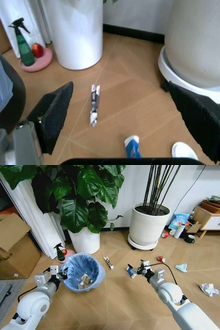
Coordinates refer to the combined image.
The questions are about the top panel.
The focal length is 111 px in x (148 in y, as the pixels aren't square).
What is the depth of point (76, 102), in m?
0.58
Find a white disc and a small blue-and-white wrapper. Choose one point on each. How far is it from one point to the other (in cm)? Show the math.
White disc: at (185, 150), depth ~ 42.9 cm
Small blue-and-white wrapper: at (132, 146), depth ~ 40.2 cm
Offset across the image ~ 21.4 cm
Depth offset = 42.9 - 40.2 = 2.7 cm
Distance = sqrt(offset across the image**2 + depth offset**2) = sqrt(21.4**2 + 2.7**2) = 21.6 cm
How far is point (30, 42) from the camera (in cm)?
77.8
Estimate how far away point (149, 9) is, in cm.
88.1
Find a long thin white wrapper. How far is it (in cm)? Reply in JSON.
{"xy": [94, 104], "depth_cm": 52.7}
